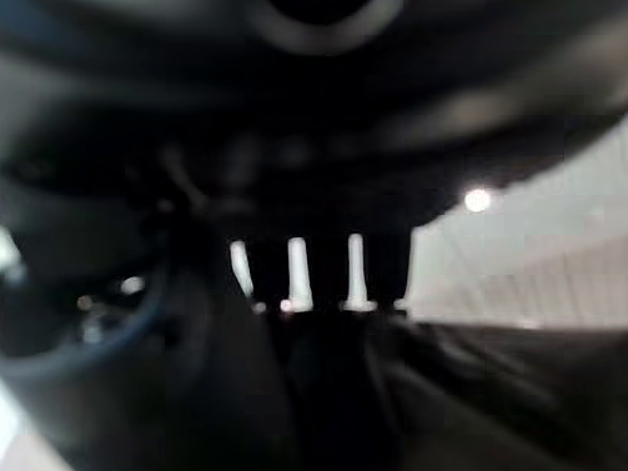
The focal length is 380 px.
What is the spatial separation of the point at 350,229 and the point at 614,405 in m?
0.071

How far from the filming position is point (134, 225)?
0.062 meters

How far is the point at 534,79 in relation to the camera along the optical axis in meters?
0.059

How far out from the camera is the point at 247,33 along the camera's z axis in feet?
0.169

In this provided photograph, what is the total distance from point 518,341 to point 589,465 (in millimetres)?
31

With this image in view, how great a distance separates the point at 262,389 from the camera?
7.0cm

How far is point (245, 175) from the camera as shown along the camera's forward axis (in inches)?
2.57

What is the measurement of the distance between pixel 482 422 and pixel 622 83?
0.069 m

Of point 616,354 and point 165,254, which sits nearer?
point 165,254

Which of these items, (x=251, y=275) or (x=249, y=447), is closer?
(x=249, y=447)

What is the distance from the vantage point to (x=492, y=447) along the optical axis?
7.5 cm

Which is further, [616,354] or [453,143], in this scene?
[616,354]

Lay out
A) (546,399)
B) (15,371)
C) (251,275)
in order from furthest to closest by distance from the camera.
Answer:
(251,275)
(546,399)
(15,371)

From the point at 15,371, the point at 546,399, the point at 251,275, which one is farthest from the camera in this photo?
the point at 251,275

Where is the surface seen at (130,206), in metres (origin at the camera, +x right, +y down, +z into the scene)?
(-0.029, -0.004, 0.062)

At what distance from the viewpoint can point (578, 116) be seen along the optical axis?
6.5cm

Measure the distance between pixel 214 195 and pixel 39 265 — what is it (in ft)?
0.102

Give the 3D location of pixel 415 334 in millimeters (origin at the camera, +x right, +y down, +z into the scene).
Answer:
(27, 26, 97)

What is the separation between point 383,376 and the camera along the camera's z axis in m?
0.087

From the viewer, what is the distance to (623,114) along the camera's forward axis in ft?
0.226

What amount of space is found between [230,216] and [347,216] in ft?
0.081

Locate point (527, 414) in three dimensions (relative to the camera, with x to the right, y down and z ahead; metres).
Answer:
(0.047, 0.039, 0.079)

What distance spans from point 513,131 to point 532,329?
6.3 cm
